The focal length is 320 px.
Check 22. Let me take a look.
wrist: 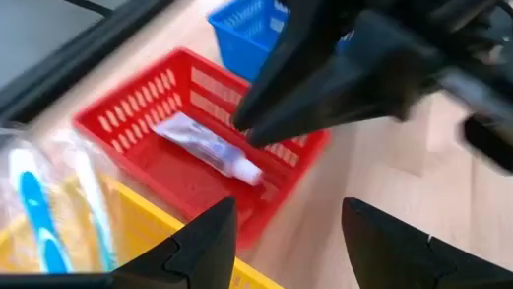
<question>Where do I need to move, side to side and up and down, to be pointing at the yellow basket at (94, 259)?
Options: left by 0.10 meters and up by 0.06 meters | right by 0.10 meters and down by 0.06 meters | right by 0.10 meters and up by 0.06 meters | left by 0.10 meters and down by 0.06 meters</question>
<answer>left by 0.10 meters and down by 0.06 meters</answer>
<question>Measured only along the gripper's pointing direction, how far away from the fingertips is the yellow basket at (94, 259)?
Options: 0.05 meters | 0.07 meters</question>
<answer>0.05 meters</answer>
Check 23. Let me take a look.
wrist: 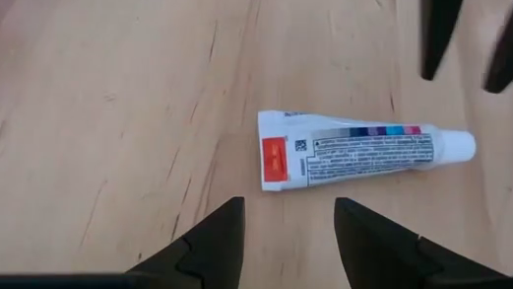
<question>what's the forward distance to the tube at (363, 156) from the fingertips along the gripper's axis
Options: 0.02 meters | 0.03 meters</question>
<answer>0.03 meters</answer>
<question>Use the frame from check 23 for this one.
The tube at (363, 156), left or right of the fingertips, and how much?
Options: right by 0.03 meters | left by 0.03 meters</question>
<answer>right by 0.03 meters</answer>
